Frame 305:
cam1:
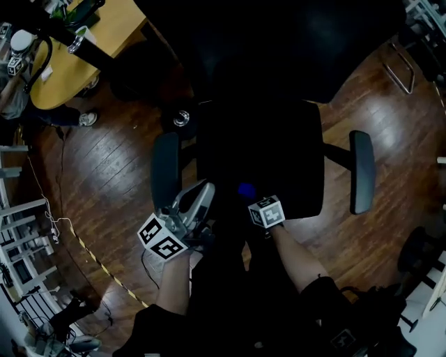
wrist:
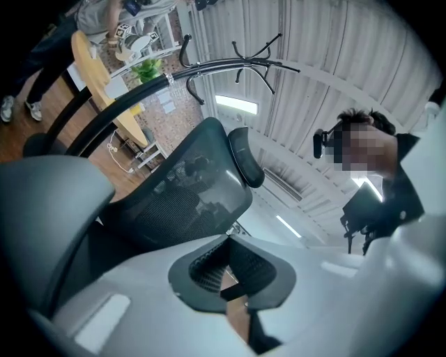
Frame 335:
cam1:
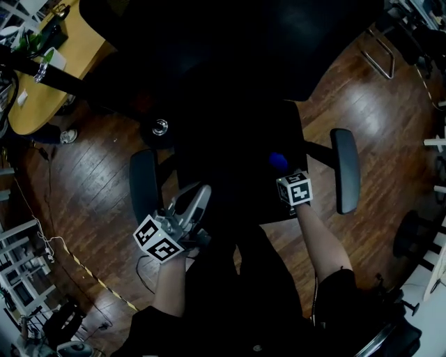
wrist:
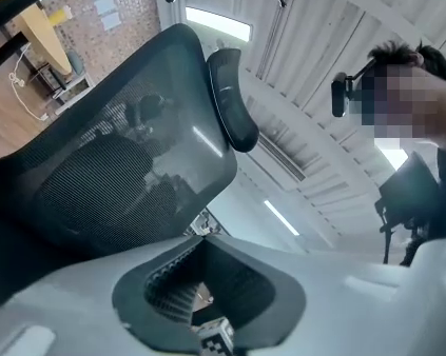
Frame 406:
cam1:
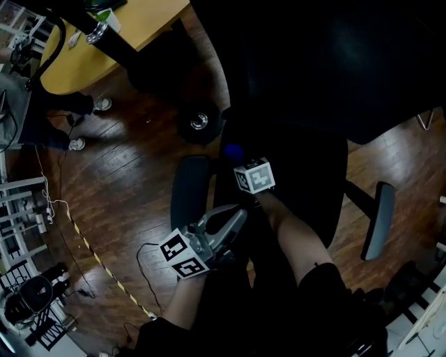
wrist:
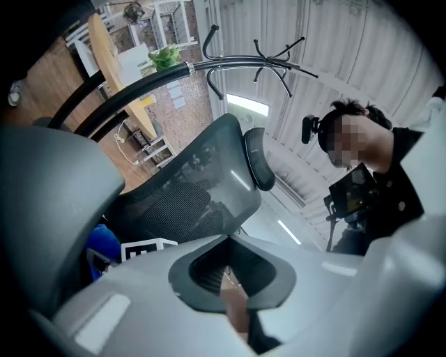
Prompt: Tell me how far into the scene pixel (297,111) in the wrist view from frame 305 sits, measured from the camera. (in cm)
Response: In camera coordinates, pixel (297,111) in the wrist view from frame 305 has a depth of 147 centimeters.

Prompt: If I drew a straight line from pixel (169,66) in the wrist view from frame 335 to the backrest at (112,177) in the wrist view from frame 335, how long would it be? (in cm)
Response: The distance of pixel (169,66) in the wrist view from frame 335 from the backrest at (112,177) in the wrist view from frame 335 is about 24 centimeters.

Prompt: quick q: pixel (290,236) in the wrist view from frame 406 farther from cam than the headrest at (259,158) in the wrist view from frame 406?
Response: yep

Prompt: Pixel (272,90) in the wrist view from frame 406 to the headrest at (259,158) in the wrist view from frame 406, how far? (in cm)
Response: Pixel (272,90) in the wrist view from frame 406 and the headrest at (259,158) in the wrist view from frame 406 sit about 217 centimeters from each other.

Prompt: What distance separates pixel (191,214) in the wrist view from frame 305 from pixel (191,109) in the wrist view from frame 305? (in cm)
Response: The distance of pixel (191,214) in the wrist view from frame 305 from pixel (191,109) in the wrist view from frame 305 is about 324 centimeters.

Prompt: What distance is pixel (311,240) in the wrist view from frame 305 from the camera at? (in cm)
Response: In camera coordinates, pixel (311,240) in the wrist view from frame 305 has a depth of 284 centimeters.

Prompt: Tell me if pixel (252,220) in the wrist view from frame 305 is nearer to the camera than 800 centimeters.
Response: yep

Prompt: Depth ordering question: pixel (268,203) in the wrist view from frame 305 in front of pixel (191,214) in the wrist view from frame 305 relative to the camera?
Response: nope

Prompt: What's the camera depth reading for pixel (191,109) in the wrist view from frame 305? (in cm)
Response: The range from the camera to pixel (191,109) in the wrist view from frame 305 is 261 centimeters.

